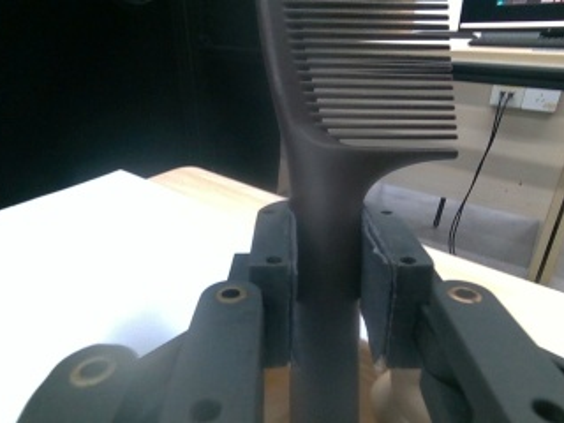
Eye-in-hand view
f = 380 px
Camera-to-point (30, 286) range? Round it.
0.29 meters.
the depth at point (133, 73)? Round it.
1.29 meters.
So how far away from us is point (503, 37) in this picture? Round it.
1.34 meters.
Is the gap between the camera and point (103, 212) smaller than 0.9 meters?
Yes.
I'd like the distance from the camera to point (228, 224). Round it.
0.36 meters.
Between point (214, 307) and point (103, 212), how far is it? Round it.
0.37 meters.
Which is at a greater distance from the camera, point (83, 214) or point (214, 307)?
Point (83, 214).
